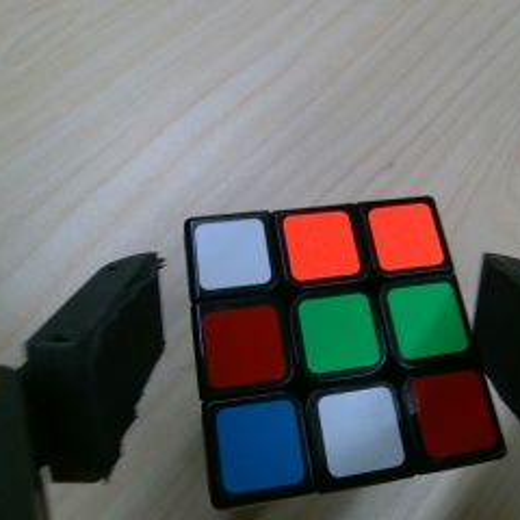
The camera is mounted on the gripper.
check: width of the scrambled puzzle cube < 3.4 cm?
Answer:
no
